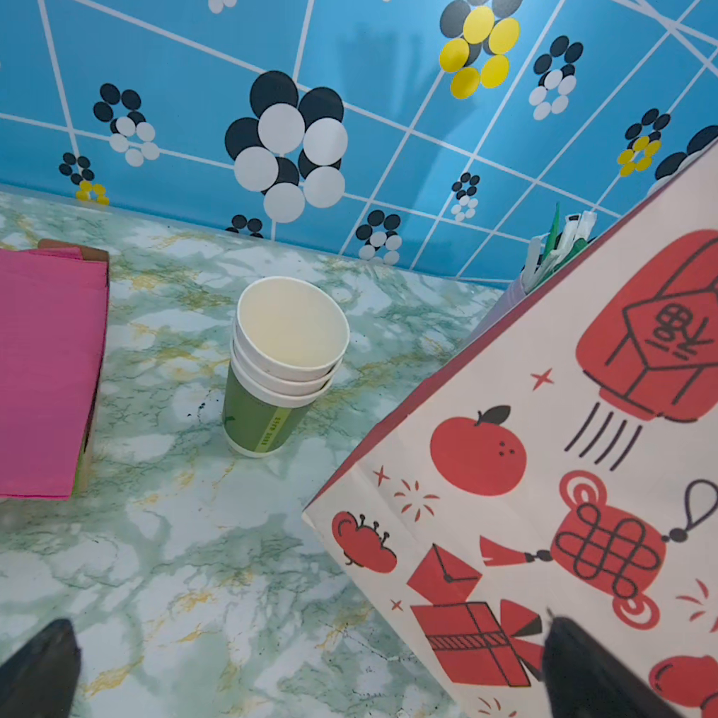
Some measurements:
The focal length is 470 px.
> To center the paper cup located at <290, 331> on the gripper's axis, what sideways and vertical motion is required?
Go 8 mm to the left and 65 mm down.
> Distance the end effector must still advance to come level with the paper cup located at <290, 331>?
Something like 320 mm.
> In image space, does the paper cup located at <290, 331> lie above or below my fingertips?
In the photo, the paper cup located at <290, 331> is above the fingertips.
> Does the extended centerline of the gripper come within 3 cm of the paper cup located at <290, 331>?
No.
